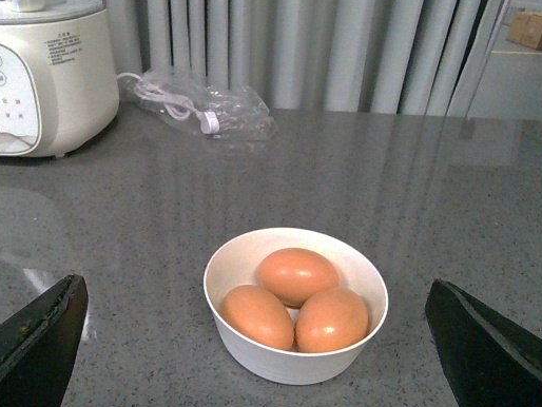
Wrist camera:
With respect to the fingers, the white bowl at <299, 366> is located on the right.
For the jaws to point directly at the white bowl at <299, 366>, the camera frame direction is down.
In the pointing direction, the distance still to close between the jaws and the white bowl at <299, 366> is eight centimetres.
